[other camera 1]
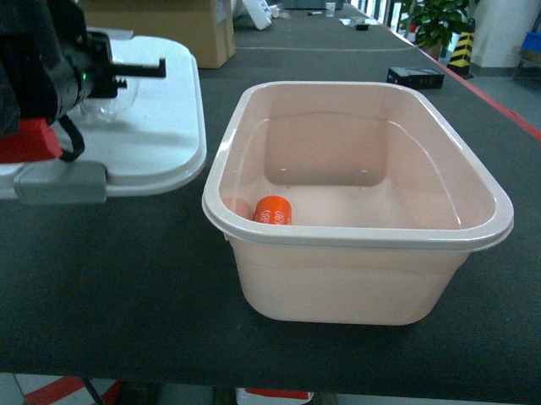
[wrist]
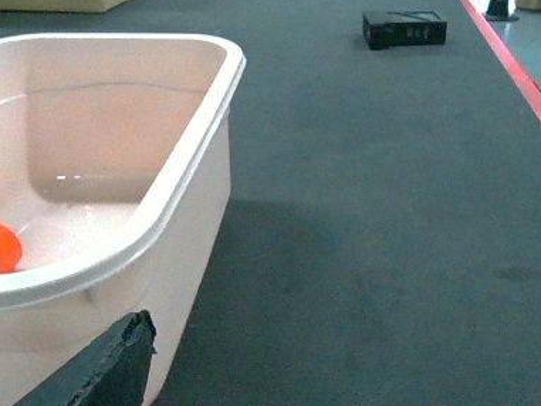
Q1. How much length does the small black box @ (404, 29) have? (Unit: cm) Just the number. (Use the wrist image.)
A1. 14.8

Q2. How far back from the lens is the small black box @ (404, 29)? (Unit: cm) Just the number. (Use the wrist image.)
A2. 97.4

